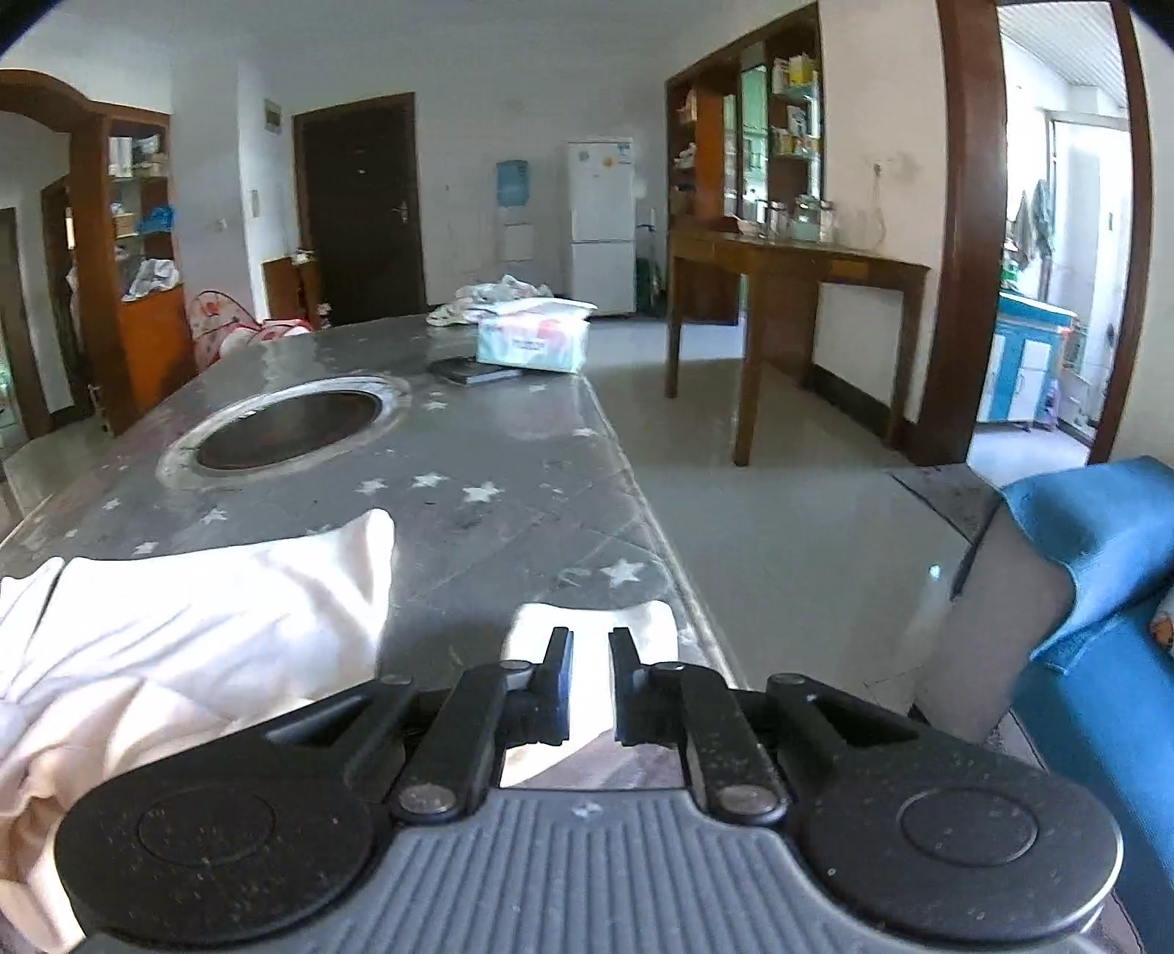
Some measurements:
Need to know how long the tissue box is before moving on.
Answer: About 13.0 cm.
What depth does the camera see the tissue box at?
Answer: About 61.5 cm.
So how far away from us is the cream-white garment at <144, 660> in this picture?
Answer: About 22.9 cm.
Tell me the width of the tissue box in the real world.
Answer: About 7.6 cm.
